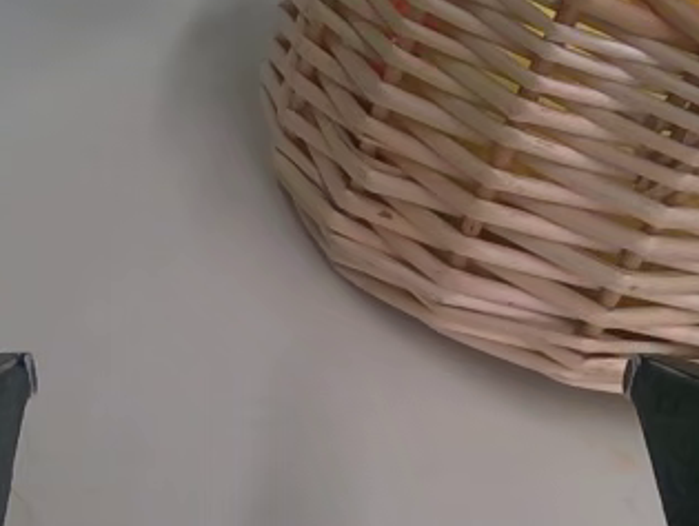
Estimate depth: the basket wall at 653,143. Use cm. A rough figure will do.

about 18 cm

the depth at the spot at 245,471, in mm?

about 179 mm

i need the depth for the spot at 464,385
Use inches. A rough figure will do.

about 8 in

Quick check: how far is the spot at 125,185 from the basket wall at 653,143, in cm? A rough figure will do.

about 13 cm

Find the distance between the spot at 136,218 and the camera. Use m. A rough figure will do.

about 0.23 m

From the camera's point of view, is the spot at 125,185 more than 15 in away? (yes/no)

no

